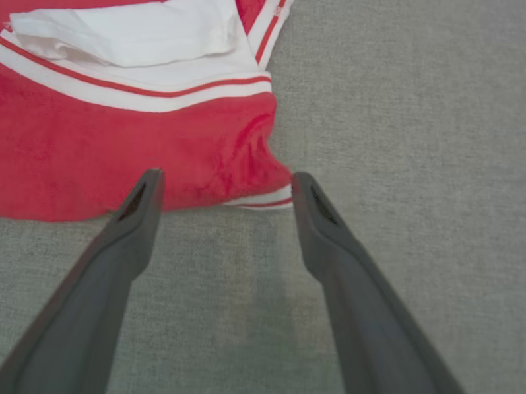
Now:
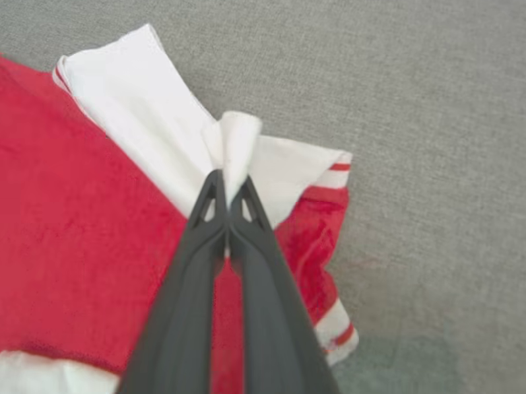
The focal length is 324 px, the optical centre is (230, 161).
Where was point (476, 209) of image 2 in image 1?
[338, 45]
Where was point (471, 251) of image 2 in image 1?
[341, 73]
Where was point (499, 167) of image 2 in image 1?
[348, 15]
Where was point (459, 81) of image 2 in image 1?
out of view
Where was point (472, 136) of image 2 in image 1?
out of view
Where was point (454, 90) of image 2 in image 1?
out of view
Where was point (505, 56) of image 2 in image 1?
out of view
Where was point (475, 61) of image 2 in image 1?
out of view
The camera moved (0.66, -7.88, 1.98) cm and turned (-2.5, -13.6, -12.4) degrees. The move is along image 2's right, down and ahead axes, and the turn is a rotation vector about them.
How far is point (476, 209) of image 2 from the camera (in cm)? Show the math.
Same point in image 1: (338, 45)
Lens distortion: too large to triangulate
Depth ≈ 14.6 cm
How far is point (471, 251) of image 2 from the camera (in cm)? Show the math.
Same point in image 1: (341, 73)
Lens distortion: too large to triangulate
Depth ≈ 14.1 cm
